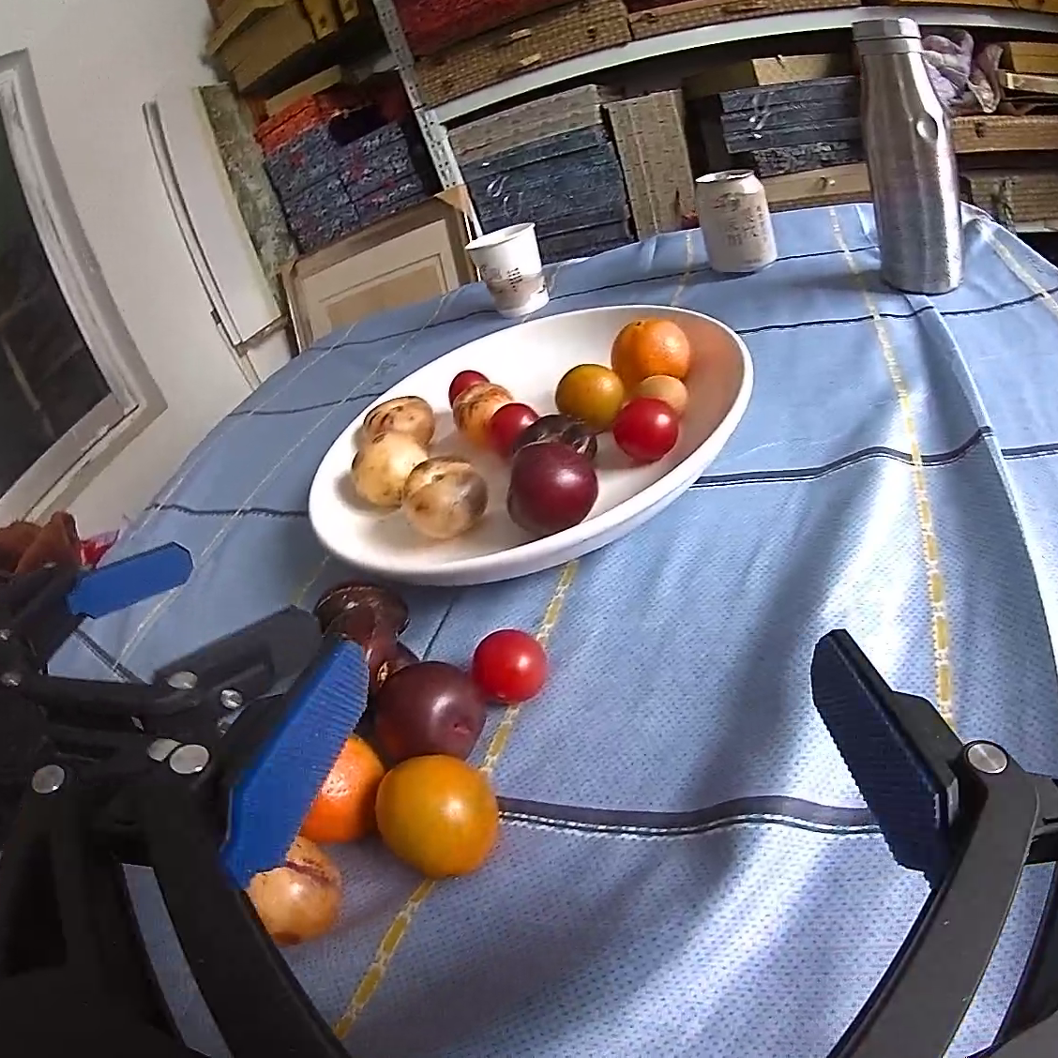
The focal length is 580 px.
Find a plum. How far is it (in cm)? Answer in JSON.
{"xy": [427, 712], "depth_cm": 17.0}
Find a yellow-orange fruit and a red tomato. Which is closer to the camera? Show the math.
Yellow-orange fruit: at (436, 815), depth ≈ 13.8 cm
Red tomato: at (509, 665), depth ≈ 19.1 cm
Comparison: 13.8 < 19.1
Closer: yellow-orange fruit
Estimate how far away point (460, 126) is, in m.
1.25
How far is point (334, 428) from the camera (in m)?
0.47
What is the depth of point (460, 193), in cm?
127.0
